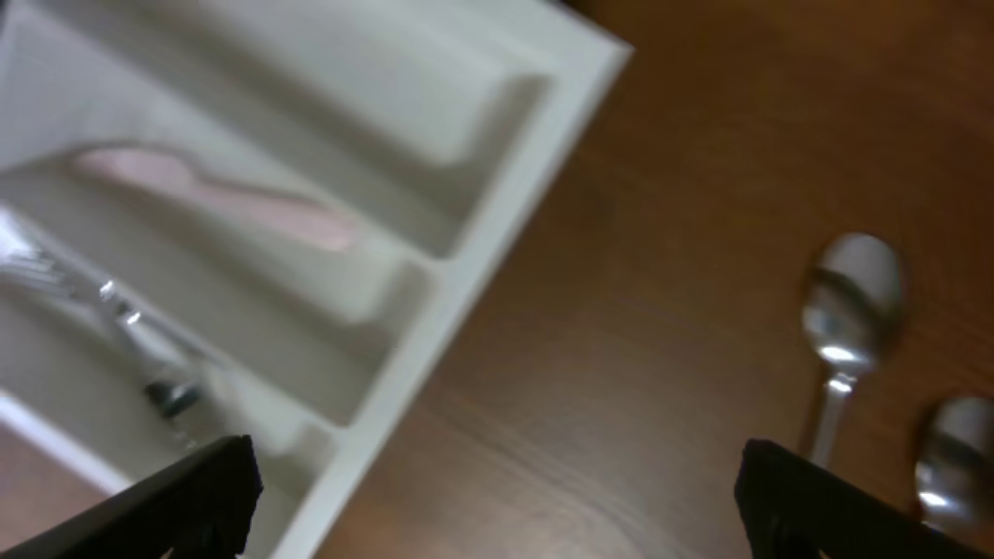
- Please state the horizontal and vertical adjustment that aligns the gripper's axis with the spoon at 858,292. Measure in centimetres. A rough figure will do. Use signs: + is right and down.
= [18, 4]
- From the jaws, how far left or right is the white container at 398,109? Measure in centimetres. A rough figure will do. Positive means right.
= -5
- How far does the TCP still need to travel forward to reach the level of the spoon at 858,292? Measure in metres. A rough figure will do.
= 0.15
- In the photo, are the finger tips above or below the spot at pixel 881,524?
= above
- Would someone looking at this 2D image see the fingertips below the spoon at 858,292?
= yes
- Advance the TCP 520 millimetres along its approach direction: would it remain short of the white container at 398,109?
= no
